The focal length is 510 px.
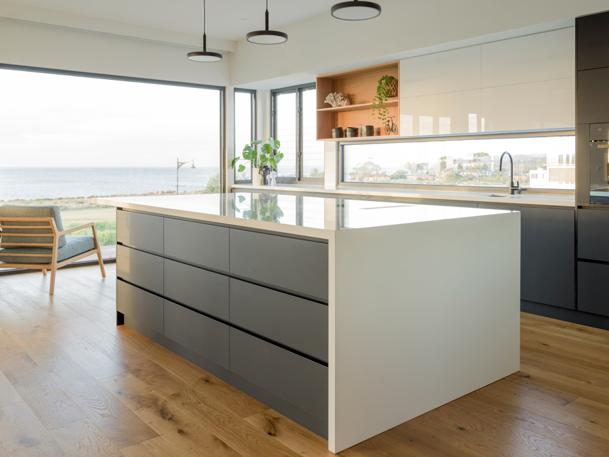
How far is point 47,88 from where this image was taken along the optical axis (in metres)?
5.61

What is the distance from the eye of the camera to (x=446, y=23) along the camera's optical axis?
420 centimetres

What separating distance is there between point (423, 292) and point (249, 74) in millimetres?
5065

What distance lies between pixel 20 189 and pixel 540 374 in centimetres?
530

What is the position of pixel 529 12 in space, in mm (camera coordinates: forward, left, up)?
(3654, -1620, 1554)

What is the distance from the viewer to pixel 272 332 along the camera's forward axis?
213 centimetres

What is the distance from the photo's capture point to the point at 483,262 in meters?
2.36

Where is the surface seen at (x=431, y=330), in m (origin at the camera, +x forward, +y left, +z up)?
(2.15, -0.54, -0.43)

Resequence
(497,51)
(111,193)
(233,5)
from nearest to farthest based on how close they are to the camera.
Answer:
1. (497,51)
2. (233,5)
3. (111,193)

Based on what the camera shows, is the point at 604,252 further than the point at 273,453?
Yes

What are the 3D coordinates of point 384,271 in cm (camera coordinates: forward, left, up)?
(194, -31, -17)

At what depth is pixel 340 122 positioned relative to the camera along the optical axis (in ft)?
20.0

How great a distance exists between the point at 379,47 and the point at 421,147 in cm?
112

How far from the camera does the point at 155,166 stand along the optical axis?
21.3ft

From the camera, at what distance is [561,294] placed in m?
3.59

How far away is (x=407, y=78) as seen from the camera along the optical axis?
4.82 m

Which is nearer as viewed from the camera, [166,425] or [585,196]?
[166,425]

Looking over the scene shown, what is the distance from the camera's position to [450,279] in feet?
7.26

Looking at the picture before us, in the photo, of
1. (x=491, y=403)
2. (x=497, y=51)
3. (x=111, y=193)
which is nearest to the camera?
(x=491, y=403)

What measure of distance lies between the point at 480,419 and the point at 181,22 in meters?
5.19

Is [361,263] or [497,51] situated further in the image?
[497,51]

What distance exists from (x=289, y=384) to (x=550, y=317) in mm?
2485

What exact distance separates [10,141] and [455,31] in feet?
15.0
